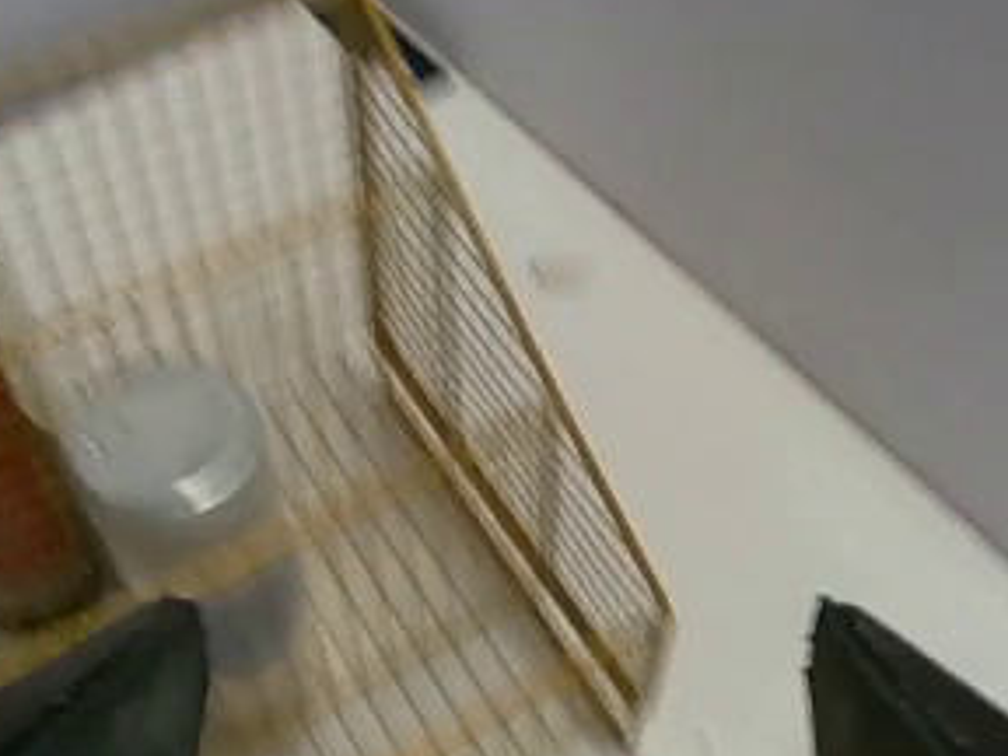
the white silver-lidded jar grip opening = 6cm.
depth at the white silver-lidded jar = 41cm.
